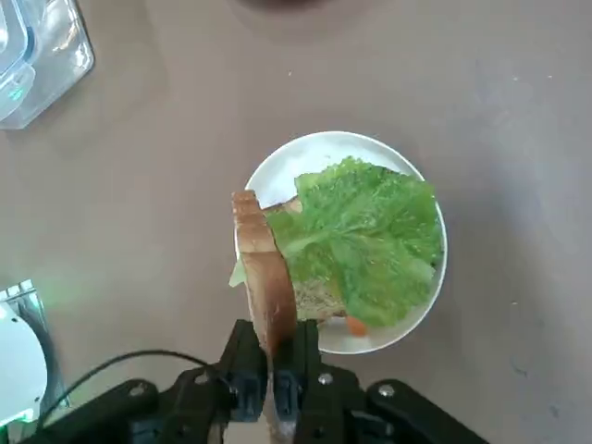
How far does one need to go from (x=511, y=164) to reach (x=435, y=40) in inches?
4.21

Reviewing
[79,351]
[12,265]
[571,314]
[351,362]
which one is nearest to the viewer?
[571,314]

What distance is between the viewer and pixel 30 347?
20.31 inches

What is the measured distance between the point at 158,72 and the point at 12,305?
0.45 metres

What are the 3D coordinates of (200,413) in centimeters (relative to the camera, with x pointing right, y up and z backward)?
(-2.4, -4.6, -8.8)

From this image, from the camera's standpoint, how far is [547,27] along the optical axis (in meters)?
0.23

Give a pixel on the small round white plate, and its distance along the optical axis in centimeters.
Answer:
(278, 170), 31.7 centimeters

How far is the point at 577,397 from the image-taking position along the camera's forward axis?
0.25m

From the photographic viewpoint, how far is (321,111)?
308 millimetres

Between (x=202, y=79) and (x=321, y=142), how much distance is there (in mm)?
157

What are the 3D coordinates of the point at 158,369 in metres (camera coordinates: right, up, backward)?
(-0.170, -0.174, -0.431)

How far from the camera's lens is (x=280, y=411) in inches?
4.53

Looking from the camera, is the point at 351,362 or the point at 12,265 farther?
the point at 12,265

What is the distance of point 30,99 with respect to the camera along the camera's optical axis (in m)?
0.45

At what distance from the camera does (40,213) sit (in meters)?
0.51

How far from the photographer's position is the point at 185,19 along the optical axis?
0.36 metres

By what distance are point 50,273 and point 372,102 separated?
1.655 feet

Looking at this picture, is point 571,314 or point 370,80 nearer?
point 571,314
